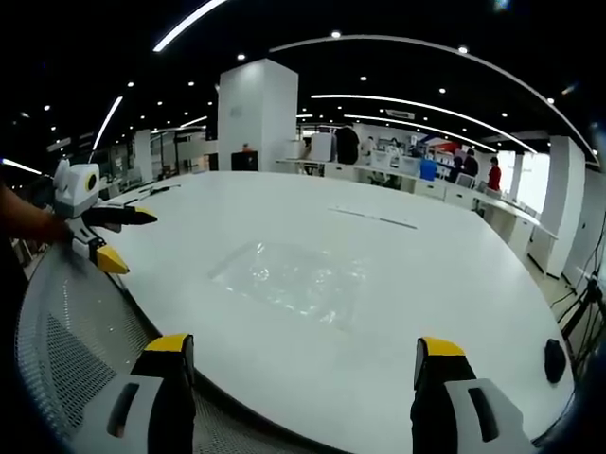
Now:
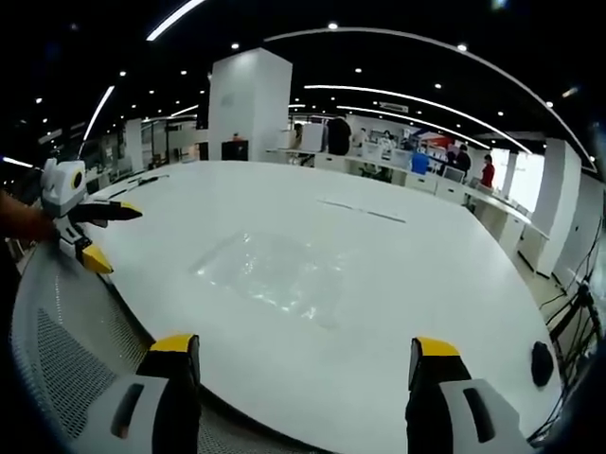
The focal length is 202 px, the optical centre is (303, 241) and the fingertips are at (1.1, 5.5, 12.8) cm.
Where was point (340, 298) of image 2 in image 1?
[355, 302]
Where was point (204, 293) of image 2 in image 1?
[220, 299]
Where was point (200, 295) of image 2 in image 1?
[216, 301]
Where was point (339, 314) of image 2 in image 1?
[355, 318]
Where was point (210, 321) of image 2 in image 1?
[227, 326]
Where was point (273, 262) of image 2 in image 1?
[289, 269]
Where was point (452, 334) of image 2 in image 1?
[460, 335]
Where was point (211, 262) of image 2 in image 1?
[226, 269]
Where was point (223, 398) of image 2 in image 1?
[240, 401]
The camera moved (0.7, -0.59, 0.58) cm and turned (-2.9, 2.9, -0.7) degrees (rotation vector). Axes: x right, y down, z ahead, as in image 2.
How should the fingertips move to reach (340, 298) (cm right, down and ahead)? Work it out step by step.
Same point in image 1: (355, 302)
Lens distortion: small
Without the rotation = (355, 302) rotated by (2.9, -2.9, 0.7) degrees = (343, 291)
Shift in y = 291 - 298 = -7 px, too small to triangulate
Depth by eye ≈ 27.4 cm
Right of the camera ≈ 5.1 cm
Down from the camera ≈ 8.1 cm
Offset = (right, down, depth) - fingertips = (5.1, 8.1, 27.4) - (1.1, 5.5, 12.8) = (4.0, 2.6, 14.6) cm
Between the fingers? no
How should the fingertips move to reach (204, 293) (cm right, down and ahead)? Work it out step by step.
Same point in image 1: (220, 299)
Lens distortion: too large to triangulate
Depth by eye ≈ 25.6 cm
Right of the camera ≈ -14.1 cm
Down from the camera ≈ 7.5 cm
Offset = (right, down, depth) - fingertips = (-14.1, 7.5, 25.6) - (1.1, 5.5, 12.8) = (-15.2, 2.0, 12.8) cm
Between the fingers? no
